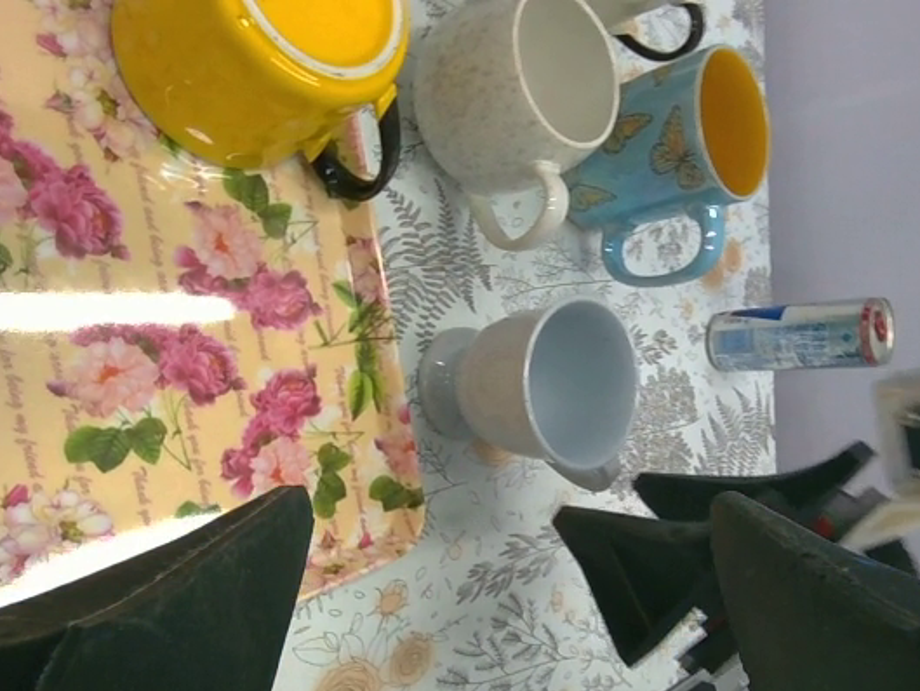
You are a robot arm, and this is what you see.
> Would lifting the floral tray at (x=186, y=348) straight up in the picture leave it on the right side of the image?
no
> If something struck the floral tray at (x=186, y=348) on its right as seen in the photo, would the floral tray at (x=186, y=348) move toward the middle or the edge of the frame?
the edge
